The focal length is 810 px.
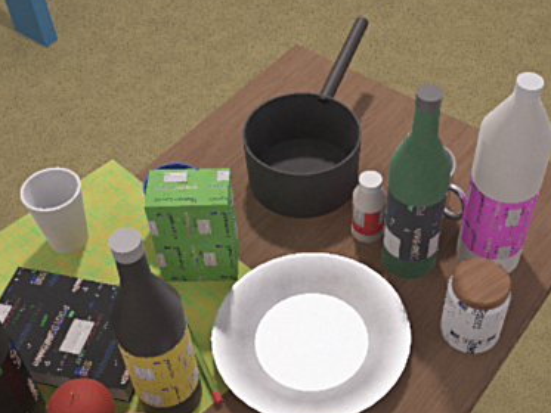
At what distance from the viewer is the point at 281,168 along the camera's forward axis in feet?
4.064

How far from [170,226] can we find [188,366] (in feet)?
0.621

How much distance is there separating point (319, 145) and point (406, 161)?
331 millimetres

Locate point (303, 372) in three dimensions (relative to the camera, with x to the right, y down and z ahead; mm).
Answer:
(35, 206, 1006)

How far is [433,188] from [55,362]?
0.502 metres

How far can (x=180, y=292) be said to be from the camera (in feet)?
3.610

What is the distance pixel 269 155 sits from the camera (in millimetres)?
1258

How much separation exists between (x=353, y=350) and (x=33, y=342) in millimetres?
396

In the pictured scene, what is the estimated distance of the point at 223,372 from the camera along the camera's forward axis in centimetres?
98.9

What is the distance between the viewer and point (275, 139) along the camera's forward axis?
1.265 m

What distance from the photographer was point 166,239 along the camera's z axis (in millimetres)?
1042

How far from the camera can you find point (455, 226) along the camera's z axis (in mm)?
1154

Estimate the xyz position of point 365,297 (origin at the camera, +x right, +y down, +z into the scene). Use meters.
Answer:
(0.119, 0.120, 1.066)

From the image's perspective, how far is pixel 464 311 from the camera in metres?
0.952

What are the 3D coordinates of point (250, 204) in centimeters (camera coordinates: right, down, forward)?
(-3.6, -0.3, 120.0)

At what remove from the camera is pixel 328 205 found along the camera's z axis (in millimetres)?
1167
